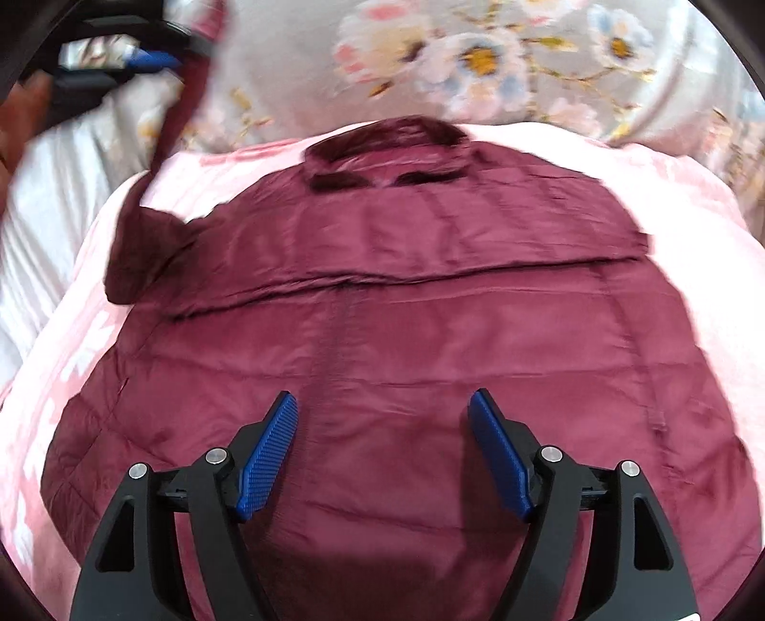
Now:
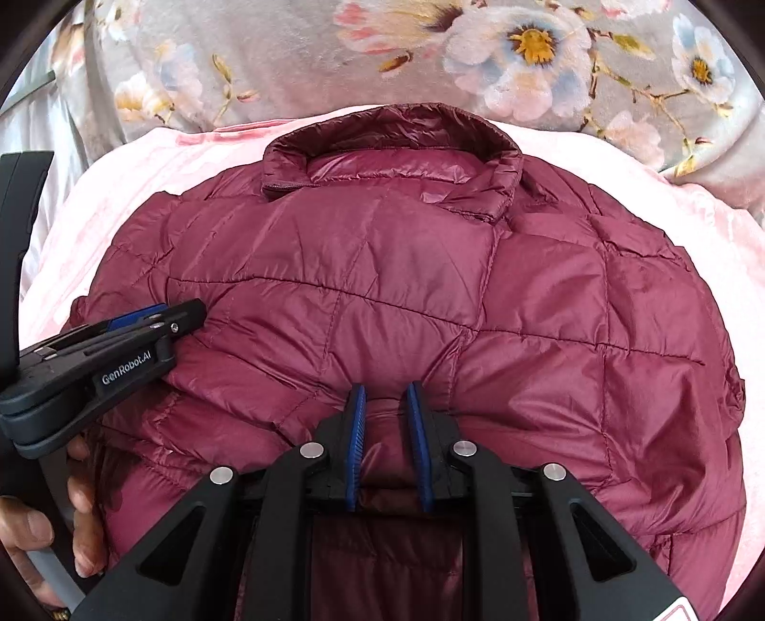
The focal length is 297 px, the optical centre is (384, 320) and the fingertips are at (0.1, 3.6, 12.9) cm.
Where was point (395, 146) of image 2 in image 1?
[390, 147]
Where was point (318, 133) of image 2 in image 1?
[336, 144]
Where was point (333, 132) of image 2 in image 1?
[347, 142]
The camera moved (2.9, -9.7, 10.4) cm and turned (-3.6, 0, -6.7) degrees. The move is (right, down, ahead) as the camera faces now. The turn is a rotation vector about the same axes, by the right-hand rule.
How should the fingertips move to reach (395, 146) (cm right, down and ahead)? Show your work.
Match in image 1: (390, 147)
Lens distortion: too large to triangulate
Depth ~ 25.9 cm
Right of the camera ~ 1.1 cm
Down from the camera ~ -17.3 cm
Offset = (right, down, depth) - fingertips = (1.1, -17.3, 25.9) - (0.1, 3.6, 12.9) = (1.0, -20.9, 13.0) cm
Between the fingers? no
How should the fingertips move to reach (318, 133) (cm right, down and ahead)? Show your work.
Match in image 1: (336, 144)
Lens distortion: too large to triangulate
Depth ~ 24.4 cm
Right of the camera ~ -6.5 cm
Down from the camera ~ -18.3 cm
Offset = (right, down, depth) - fingertips = (-6.5, -18.3, 24.4) - (0.1, 3.6, 12.9) = (-6.6, -21.9, 11.5) cm
Between the fingers? no
